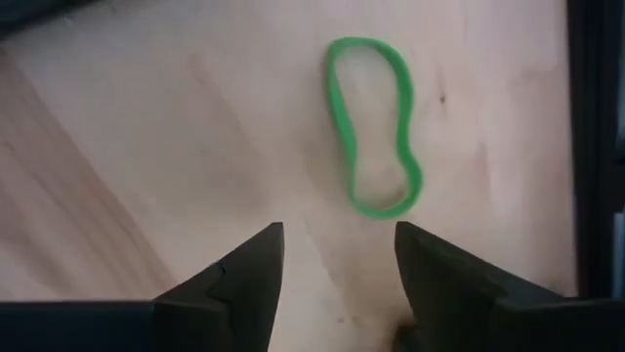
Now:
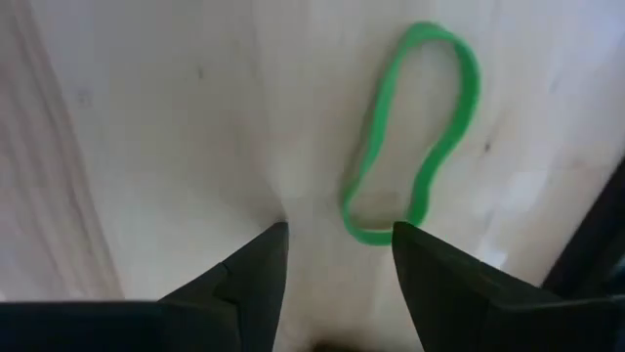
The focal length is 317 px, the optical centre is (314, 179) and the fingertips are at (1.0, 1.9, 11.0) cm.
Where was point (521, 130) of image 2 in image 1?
[462, 74]
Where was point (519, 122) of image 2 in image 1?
[456, 70]
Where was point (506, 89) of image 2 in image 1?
[429, 54]
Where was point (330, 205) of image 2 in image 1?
[342, 200]
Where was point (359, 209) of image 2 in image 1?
[369, 192]
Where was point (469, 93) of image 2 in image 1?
[402, 75]
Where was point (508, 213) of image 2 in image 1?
[497, 139]
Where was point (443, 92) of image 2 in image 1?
[381, 81]
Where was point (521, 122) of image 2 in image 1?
[458, 69]
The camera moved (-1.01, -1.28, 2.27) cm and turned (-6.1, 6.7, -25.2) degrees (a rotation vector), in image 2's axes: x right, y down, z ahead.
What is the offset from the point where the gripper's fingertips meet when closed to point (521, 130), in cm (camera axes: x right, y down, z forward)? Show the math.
Same point in image 1: (462, 74)
Lens distortion: small
With the camera's turn undone = (462, 74) rotated by (6.1, -6.7, 25.2) degrees = (460, 108)
Parallax in x = 460 - 521 = -61 px
Pixels from centre = 460 - 314 = 146 px
Depth = (focal length × move right - pixels from centre × move ahead) / parallax = (317 × (-1.01) - 146 × 2.27) / (-61) = (-320.17 - 331.42) / (-61) = -651.59 / (-61) = 10.7 cm
Right of the camera = (x - centre x) × depth / focal length = (521 - 314) × 10.7 / 317 = 7.0 cm
Down from the camera = (y - centre y) × depth / focal length = (130 - 179) × 10.7 / 317 = -1.7 cm
Offset = (right, down, depth) - fingertips = (7.0, -1.7, 10.7) - (1.0, 1.9, 11.0) = (6.0, -3.6, -0.3) cm
If I closed now, would that point be between the fingertips? no
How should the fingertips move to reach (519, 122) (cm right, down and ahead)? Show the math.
Same point in image 1: (456, 70)
Lens distortion: small
With the camera's turn undone = (456, 70) rotated by (6.1, -6.7, 25.2) degrees = (457, 101)
Parallax in x = 457 - 519 = -62 px
Pixels from centre = 457 - 314 = 143 px
Depth = (focal length × move right - pixels from centre × move ahead) / parallax = (317 × (-1.01) - 143 × 2.27) / (-62) = (-320.17 - 324.61) / (-62) = -644.78 / (-62) = 10.4 cm
Right of the camera = (x - centre x) × depth / focal length = (519 - 314) × 10.4 / 317 = 6.7 cm
Down from the camera = (y - centre y) × depth / focal length = (122 - 179) × 10.4 / 317 = -1.9 cm
Offset = (right, down, depth) - fingertips = (6.7, -1.9, 10.4) - (1.0, 1.9, 11.0) = (5.7, -3.8, -0.6) cm
If I closed now, would that point be between the fingertips? no
